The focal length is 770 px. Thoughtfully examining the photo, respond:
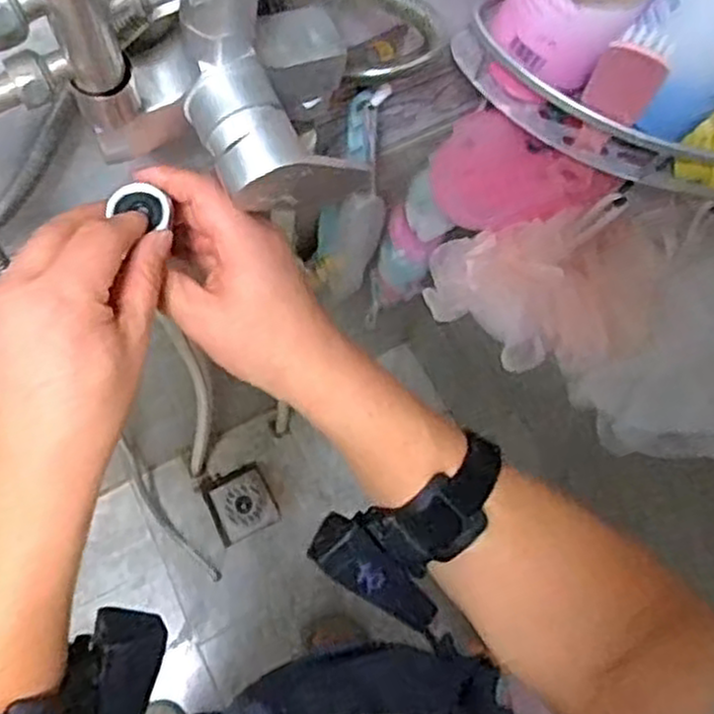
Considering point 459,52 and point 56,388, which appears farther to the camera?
point 459,52

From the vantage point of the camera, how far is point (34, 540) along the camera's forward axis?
0.307 meters

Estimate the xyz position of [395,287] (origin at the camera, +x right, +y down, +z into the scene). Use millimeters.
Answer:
(39, -79, 844)

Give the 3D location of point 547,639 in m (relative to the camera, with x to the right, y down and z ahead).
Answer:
(0.090, 0.134, 0.409)

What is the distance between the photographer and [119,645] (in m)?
0.360

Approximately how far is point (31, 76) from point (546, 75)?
311mm

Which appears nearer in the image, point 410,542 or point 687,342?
point 410,542

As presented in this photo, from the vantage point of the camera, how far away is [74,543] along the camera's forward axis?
1.049ft

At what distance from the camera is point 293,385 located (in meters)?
0.391

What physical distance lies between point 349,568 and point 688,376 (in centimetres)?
30.0

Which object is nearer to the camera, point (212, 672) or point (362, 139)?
point (362, 139)

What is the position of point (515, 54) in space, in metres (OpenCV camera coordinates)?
(0.097, -0.188, 0.464)

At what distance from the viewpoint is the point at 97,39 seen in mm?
273

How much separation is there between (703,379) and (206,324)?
0.370 m

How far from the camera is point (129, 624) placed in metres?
0.364

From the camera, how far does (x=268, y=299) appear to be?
1.236 feet

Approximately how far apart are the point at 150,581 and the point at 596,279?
1.013 m

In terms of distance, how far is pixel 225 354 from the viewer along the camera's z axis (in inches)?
15.27

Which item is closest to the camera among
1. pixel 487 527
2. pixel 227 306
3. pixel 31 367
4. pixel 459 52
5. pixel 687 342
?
pixel 31 367

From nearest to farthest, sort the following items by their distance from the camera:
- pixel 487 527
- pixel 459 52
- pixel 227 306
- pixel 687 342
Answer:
1. pixel 227 306
2. pixel 487 527
3. pixel 459 52
4. pixel 687 342

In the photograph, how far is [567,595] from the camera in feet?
1.324

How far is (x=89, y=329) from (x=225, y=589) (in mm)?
1112

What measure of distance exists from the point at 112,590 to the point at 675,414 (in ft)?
3.308
